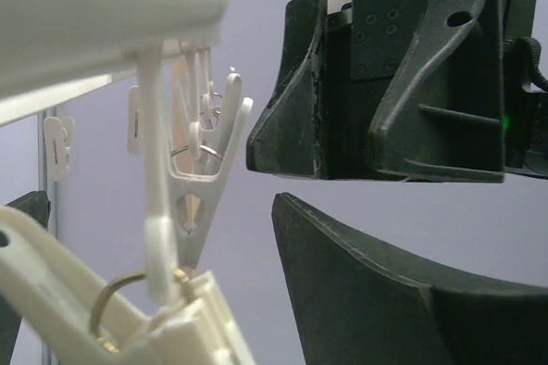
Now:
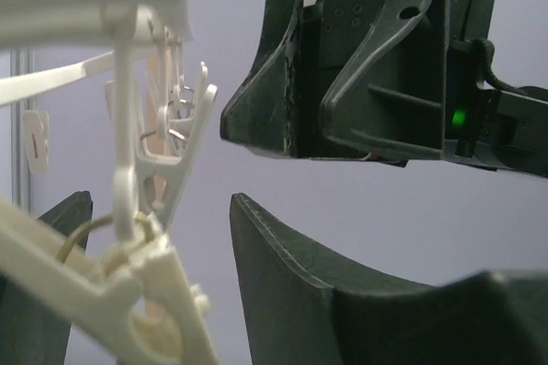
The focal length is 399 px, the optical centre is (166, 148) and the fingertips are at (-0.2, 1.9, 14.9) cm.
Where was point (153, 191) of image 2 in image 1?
[186, 211]
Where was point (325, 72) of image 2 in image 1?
[356, 85]
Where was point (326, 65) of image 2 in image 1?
[358, 77]
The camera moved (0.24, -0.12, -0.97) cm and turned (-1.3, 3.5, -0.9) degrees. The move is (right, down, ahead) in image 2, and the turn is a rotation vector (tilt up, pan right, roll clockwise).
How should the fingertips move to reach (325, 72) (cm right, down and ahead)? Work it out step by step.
Match in image 1: (356, 85)
Lens distortion: small
With the camera's turn undone = (356, 85) rotated by (1.3, -3.5, 0.9) degrees = (329, 80)
Parallax in y = 80 - 72 = 8 px, too small to triangulate
Depth by eye ≈ 22.1 cm
Right of the camera = (x - centre x) · depth / focal length = (325 - 166) · 22.1 / 399 = 8.8 cm
Down from the camera = (y - centre y) · depth / focal length = (72 - 148) · 22.1 / 399 = -4.2 cm
From the fingertips = (right, down, depth) - fingertips = (8.8, -4.2, 22.1) - (-0.2, 1.9, 14.9) = (9.0, -6.1, 7.2) cm
Is that point where the fingertips would close? no
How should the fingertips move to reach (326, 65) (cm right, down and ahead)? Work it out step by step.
Match in image 1: (358, 77)
Lens distortion: small
With the camera's turn undone = (358, 77) rotated by (1.3, -3.5, 0.9) degrees = (331, 72)
Parallax in y = 72 - 65 = 7 px, too small to triangulate
Depth by eye ≈ 22.0 cm
Right of the camera = (x - centre x) · depth / focal length = (326 - 166) · 22.0 / 399 = 8.8 cm
Down from the camera = (y - centre y) · depth / focal length = (65 - 148) · 22.0 / 399 = -4.6 cm
From the fingertips = (right, down, depth) - fingertips = (8.8, -4.6, 22.0) - (-0.2, 1.9, 14.9) = (9.0, -6.5, 7.1) cm
Is that point where the fingertips would close? no
